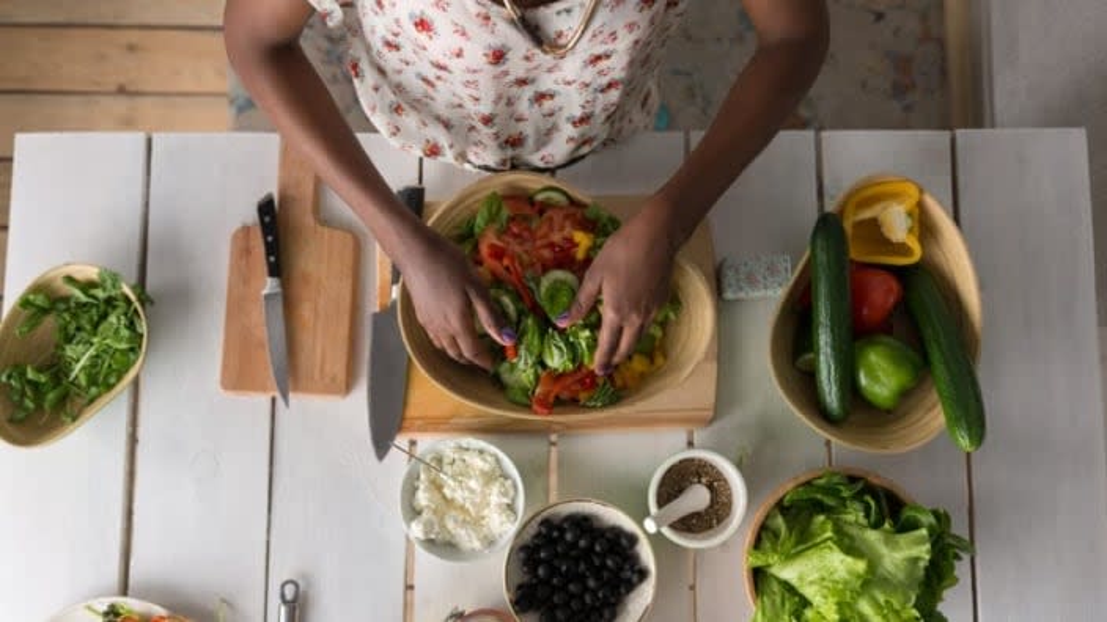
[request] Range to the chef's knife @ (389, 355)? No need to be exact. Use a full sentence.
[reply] The chef's knife @ (389, 355) lies at roughly 58 inches from the camera.
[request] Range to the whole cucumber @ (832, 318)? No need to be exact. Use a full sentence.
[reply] The whole cucumber @ (832, 318) lies at roughly 52 inches from the camera.
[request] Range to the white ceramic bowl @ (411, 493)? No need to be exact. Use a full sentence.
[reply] The white ceramic bowl @ (411, 493) lies at roughly 56 inches from the camera.
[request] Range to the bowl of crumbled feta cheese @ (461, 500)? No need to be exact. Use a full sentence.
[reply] The bowl of crumbled feta cheese @ (461, 500) lies at roughly 56 inches from the camera.
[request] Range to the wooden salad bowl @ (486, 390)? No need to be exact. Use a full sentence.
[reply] The wooden salad bowl @ (486, 390) lies at roughly 54 inches from the camera.
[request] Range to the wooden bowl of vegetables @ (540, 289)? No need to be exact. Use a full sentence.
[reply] The wooden bowl of vegetables @ (540, 289) lies at roughly 53 inches from the camera.
